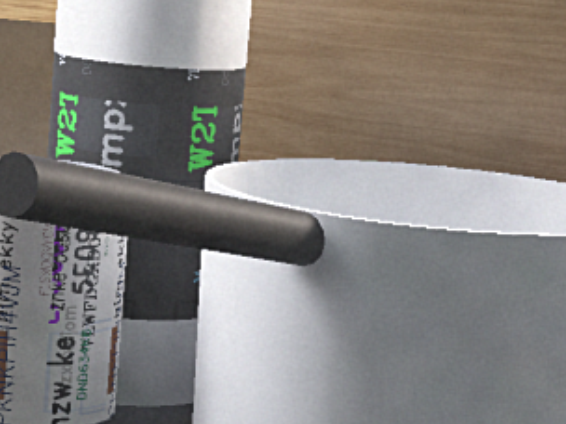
Operator: Depth check: is the pot at (395, 324) in front of the surface at (319, 185) from the camera's point of view? Reply YES or NO.
Robot: YES
Operator: Depth check: is the surface at (414, 79) in front of the surface at (354, 387) from the camera's point of view? Reply YES or NO.
Robot: NO
Operator: Depth check: is the surface at (391, 361) in front of the surface at (416, 218) from the camera's point of view? Reply YES or NO.
Robot: YES
Operator: Where along the depth axis is the surface at (41, 251), counting from the camera in cm? Round it.
Robot: Around 90 cm
Operator: Tell me the distance from the camera to the surface at (328, 255). In cm, please. Round it.
Robot: Around 84 cm
Operator: How far off is the surface at (328, 255) from the surface at (416, 218) in cm? Round it.
Robot: Around 19 cm
